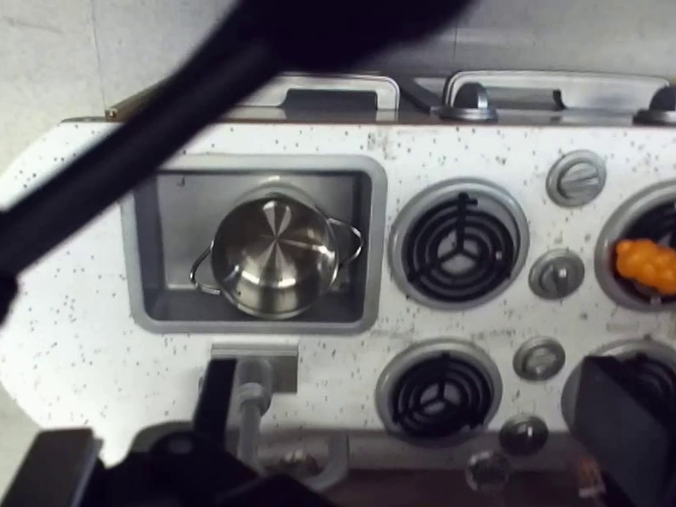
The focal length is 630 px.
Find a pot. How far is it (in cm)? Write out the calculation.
Position in the image: (273, 251)
Edge pixels: (220, 223), (329, 290)
Apparent size = sqrt((329 - 220)^2 + (290 - 223)^2) = 128 px
Real size ≈ 13.0 cm
Distance from the camera = focal length * real size / apparent size = 630 * 13.0 / 128 = 64.0 cm
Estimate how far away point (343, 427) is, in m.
0.707
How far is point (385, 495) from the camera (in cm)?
67.8
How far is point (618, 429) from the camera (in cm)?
14.2
